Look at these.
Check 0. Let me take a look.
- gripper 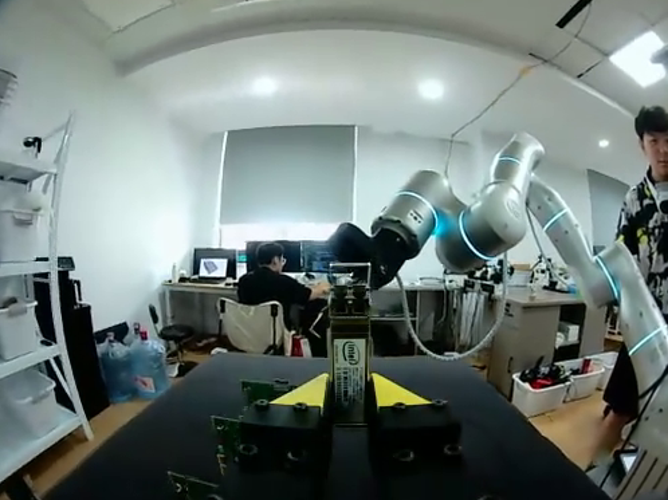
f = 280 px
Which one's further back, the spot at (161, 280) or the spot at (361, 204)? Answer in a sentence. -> Comparing how far the spot at (161, 280) and the spot at (361, 204) are from the camera, the farther is the spot at (361, 204).
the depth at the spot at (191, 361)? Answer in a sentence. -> The distance from the camera to the spot at (191, 361) is 222 centimeters.
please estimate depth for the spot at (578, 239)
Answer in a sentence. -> The distance between the lens and the spot at (578, 239) is 51 centimeters.
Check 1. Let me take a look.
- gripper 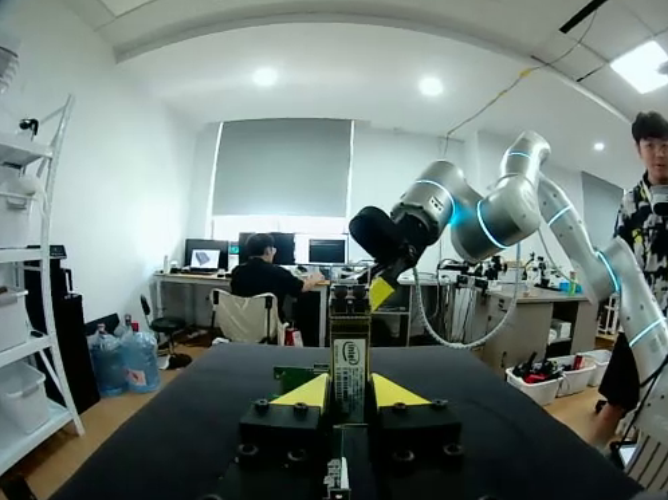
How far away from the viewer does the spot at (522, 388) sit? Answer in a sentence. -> Looking through the camera, the spot at (522, 388) is about 133 centimeters away.
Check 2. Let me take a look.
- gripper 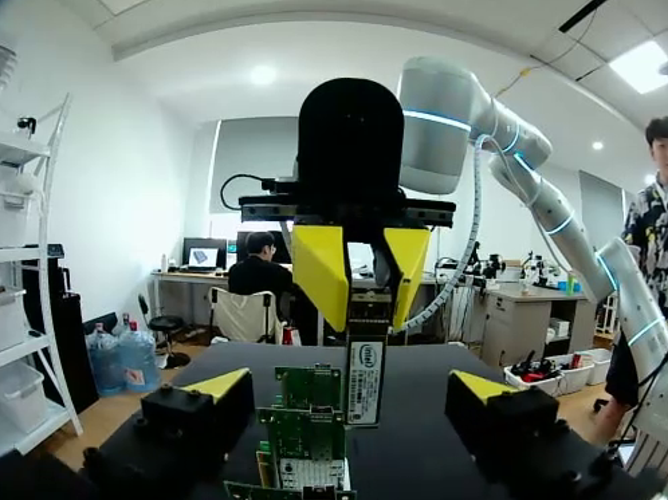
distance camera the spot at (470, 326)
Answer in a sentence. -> The depth of the spot at (470, 326) is 247 centimeters.
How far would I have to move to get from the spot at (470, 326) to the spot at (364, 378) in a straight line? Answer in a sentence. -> The actual distance between the spot at (470, 326) and the spot at (364, 378) is close to 281 centimeters.
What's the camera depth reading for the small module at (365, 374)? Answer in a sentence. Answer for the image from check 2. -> The depth of the small module at (365, 374) is 9 centimeters.
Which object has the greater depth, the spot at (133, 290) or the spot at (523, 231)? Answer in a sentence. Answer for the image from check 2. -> Between the spot at (133, 290) and the spot at (523, 231), the greater distance from the camera belongs to the spot at (523, 231).
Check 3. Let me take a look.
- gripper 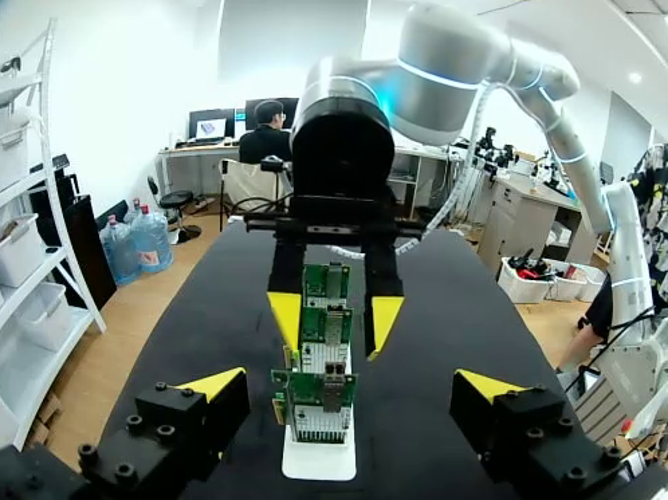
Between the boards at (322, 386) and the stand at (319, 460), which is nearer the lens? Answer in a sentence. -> In the depth comparison of the stand at (319, 460) and the boards at (322, 386), the closer one is the boards.
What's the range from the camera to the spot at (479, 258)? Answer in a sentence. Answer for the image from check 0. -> Looking through the camera, the spot at (479, 258) is about 44 centimeters away.
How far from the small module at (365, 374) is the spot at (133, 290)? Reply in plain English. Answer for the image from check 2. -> Straight-line distance, the spot at (133, 290) to the small module at (365, 374): 285 centimeters.
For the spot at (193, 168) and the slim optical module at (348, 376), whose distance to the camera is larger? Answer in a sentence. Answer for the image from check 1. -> Seen from the camera, of the spot at (193, 168) and the slim optical module at (348, 376) the further one is the spot at (193, 168).
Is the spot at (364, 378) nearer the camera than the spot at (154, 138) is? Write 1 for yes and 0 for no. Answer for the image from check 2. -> 1
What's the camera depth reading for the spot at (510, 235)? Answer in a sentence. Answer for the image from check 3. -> The camera is separated from the spot at (510, 235) by 175 centimeters.
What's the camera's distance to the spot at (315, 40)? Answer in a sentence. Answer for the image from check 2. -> The distance between the lens and the spot at (315, 40) is 171 centimeters.
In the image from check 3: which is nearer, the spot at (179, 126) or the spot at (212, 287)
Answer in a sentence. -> From the camera's viewpoint, the closer of the spot at (179, 126) and the spot at (212, 287) is the spot at (212, 287).
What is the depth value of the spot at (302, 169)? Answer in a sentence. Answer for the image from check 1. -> Relative to the camera, the spot at (302, 169) sits at a depth of 318 centimeters.
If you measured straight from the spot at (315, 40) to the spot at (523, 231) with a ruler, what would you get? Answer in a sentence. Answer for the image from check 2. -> The spot at (523, 231) lies at a distance from the spot at (315, 40) of about 318 centimeters.
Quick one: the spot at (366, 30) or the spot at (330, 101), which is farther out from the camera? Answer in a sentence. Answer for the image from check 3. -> Depth comparison of the spot at (330, 101) and the spot at (366, 30): the farther is the spot at (366, 30).
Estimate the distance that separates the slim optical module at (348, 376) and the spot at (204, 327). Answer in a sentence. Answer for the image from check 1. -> The segment joining the slim optical module at (348, 376) and the spot at (204, 327) has a length of 345 centimeters.
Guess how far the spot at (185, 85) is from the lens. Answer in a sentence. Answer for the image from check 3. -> Relative to the camera, the spot at (185, 85) sits at a depth of 253 centimeters.
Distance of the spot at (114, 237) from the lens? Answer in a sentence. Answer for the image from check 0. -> By my estimate, the spot at (114, 237) is 189 centimeters from the camera.
